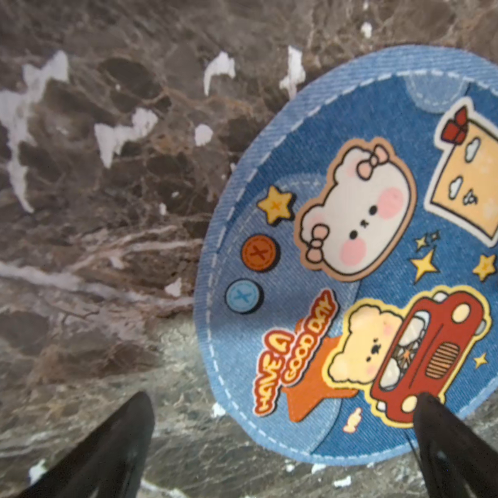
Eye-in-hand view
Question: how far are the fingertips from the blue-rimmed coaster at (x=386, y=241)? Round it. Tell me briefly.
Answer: Distance from the fingertips to the blue-rimmed coaster: 7 centimetres.

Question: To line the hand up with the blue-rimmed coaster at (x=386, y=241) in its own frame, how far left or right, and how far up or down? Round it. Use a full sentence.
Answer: Move the gripper 4 centimetres right and 4 centimetres up.

